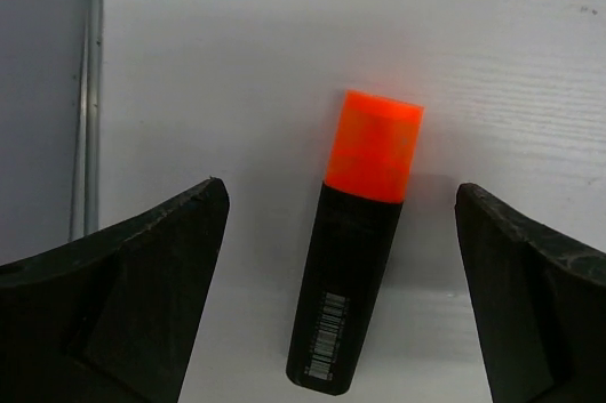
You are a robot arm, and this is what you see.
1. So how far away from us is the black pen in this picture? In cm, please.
14.8cm from the camera.
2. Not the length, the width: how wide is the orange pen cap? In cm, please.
Maybe 2.6cm.
